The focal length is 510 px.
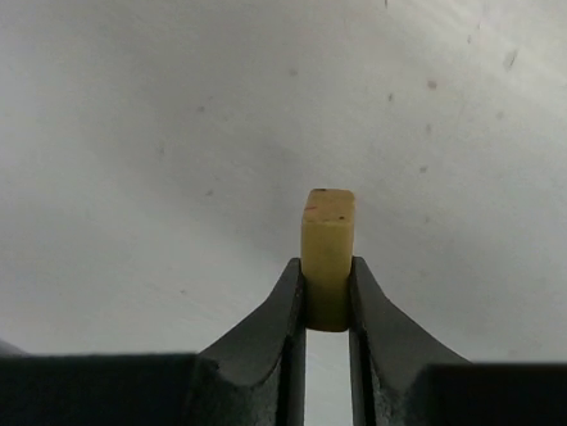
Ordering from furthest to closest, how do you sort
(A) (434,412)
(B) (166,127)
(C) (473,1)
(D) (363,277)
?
(B) (166,127) → (C) (473,1) → (D) (363,277) → (A) (434,412)

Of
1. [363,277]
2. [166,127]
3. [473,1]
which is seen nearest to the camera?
[363,277]

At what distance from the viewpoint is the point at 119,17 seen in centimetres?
18.4

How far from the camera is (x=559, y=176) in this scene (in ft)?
0.625

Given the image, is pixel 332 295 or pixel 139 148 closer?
pixel 332 295

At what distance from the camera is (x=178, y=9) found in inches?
7.14

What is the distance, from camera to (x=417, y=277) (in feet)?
0.686

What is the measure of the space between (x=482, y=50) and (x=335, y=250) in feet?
0.343

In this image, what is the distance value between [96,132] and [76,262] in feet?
0.185

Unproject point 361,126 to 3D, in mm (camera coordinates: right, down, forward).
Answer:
(30, -33, 190)

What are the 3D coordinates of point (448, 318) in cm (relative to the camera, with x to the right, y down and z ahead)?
(7.2, 4.6, 21.4)

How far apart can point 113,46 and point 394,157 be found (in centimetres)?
11.2

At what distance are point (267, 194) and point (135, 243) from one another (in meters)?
0.058

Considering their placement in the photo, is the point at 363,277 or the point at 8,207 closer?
the point at 363,277

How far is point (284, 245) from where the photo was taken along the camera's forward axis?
0.684ft

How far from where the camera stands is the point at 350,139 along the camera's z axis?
19.2 centimetres

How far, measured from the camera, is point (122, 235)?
8.36 inches

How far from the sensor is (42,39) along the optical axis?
0.189 m

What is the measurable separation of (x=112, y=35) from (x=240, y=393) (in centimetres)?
17.5

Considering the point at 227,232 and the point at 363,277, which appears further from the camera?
the point at 227,232

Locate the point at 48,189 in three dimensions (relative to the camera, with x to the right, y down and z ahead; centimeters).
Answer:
(-9.3, -1.0, 20.8)

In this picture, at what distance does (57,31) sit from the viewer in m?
0.187

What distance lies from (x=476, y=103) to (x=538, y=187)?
0.044 m
